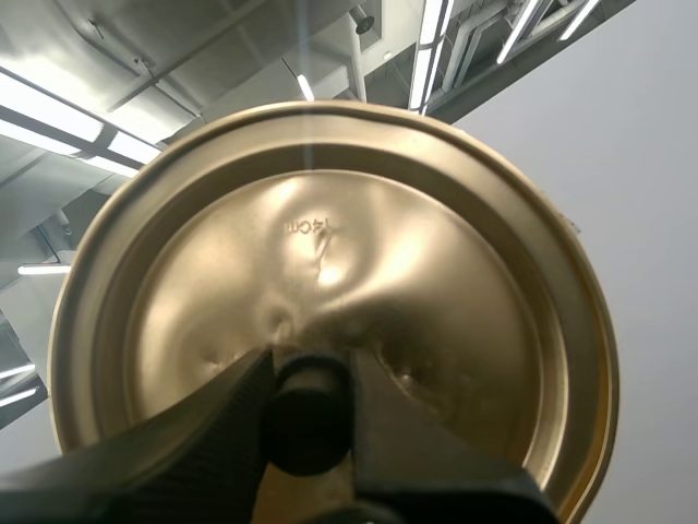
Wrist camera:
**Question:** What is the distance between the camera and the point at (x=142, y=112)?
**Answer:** 216.3 cm.

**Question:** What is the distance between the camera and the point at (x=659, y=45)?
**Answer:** 38.6 cm.

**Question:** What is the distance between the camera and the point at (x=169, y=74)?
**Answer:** 194.3 cm.

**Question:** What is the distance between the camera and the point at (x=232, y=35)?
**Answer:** 183.6 cm.

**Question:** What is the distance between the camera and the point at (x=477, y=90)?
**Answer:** 404.5 cm.

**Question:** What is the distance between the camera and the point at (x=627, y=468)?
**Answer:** 36.8 cm.

